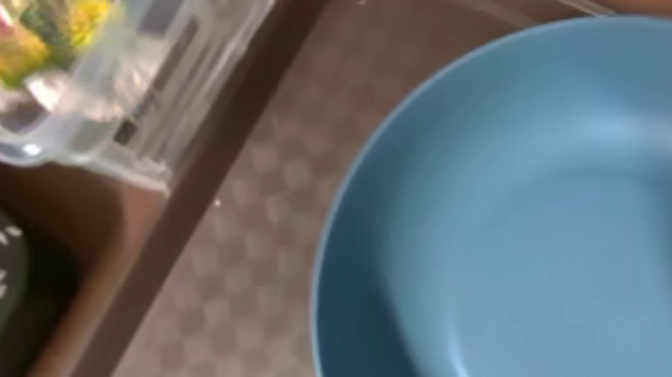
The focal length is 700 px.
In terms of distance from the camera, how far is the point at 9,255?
1.141ft

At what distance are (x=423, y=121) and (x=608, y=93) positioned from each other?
0.073m

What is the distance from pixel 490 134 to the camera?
27.7cm

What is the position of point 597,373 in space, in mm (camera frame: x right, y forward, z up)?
(101, 256, -71)

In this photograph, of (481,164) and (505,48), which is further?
(481,164)

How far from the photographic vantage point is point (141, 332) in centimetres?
31.8

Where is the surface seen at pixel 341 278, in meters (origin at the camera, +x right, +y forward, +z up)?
(0.003, 0.261, -0.034)

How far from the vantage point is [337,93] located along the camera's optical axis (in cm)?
32.0

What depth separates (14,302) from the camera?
31.3 centimetres

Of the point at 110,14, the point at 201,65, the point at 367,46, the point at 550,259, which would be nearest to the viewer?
the point at 110,14

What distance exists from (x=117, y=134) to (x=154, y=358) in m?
0.103

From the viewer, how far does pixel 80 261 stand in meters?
0.339

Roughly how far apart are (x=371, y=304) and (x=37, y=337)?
16.1cm

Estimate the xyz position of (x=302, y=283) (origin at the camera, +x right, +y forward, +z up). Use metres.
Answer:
(-0.014, 0.302, -0.041)

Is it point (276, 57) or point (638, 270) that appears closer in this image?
point (638, 270)

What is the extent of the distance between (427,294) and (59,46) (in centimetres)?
17.3

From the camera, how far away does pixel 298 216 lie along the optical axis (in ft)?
1.020

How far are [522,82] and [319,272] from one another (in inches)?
4.14

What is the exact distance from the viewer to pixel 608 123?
0.271 meters

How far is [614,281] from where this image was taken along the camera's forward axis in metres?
0.263

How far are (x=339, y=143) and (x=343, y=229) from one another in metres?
0.062

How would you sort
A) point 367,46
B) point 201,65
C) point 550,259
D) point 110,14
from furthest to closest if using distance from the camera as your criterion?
1. point 367,46
2. point 201,65
3. point 550,259
4. point 110,14
